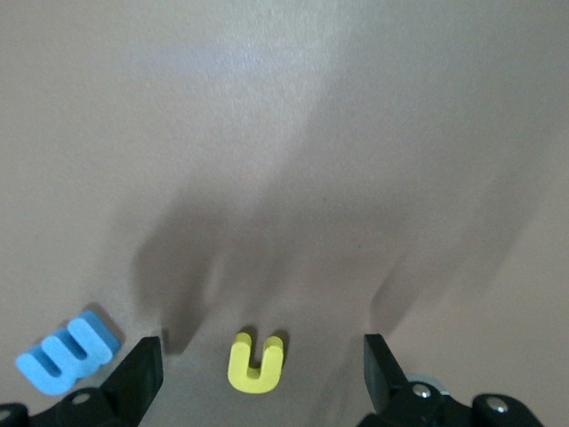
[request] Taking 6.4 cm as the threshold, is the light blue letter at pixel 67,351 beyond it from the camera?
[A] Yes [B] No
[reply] A
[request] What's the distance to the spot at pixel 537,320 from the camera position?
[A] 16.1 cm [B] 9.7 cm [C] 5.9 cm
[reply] A
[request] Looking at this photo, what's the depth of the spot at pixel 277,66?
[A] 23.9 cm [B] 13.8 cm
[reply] B
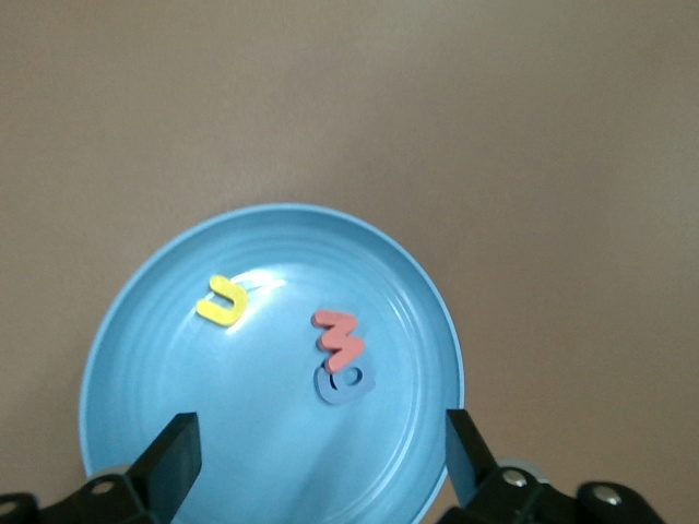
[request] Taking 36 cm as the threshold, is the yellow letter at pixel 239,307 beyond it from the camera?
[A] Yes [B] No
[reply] B
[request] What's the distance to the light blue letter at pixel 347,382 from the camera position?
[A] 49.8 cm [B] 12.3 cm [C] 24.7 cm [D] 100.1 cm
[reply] C
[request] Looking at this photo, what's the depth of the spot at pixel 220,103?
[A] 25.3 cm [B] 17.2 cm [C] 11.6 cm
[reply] A
